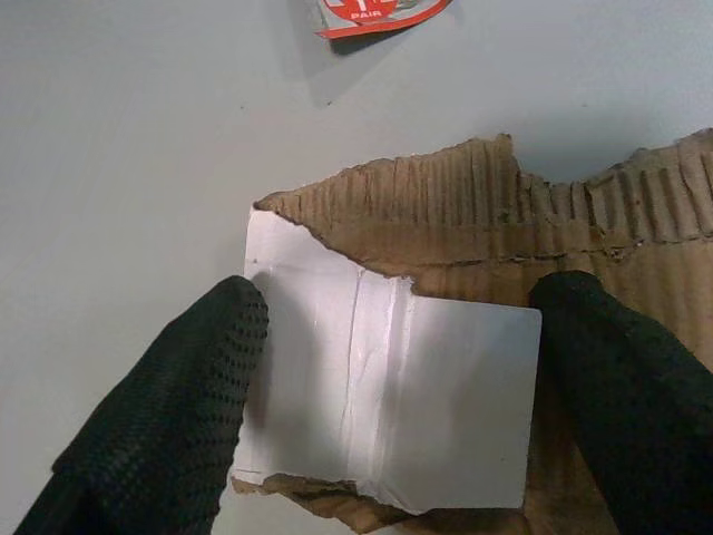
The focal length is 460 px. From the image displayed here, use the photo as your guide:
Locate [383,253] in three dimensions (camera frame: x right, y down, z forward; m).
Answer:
(0.006, -0.003, 0.105)

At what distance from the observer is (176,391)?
0.06 metres

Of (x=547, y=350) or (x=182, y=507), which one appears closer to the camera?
(x=182, y=507)

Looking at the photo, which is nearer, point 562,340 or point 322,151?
point 562,340

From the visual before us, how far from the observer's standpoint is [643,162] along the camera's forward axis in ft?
0.33

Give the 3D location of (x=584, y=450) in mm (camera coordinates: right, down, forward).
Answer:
(40, 32, 79)

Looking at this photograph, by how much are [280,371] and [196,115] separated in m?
0.12

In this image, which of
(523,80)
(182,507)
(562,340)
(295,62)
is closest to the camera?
(182,507)

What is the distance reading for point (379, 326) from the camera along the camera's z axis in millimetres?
97

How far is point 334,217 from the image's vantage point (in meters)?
0.11

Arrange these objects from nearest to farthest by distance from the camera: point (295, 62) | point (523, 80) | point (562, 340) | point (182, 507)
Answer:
point (182, 507), point (562, 340), point (523, 80), point (295, 62)

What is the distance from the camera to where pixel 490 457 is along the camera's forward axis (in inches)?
3.42

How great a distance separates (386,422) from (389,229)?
0.142 ft

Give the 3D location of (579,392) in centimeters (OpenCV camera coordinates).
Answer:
(3.9, 2.2, 8.0)

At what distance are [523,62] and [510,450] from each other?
93mm

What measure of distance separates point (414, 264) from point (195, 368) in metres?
0.05

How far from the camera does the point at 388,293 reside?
9.9 cm

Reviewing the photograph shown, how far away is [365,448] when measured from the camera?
0.10 metres

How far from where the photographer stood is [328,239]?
0.355 ft

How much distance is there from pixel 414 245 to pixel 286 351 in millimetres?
38

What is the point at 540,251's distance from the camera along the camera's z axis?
0.322 feet

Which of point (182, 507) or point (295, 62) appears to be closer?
point (182, 507)
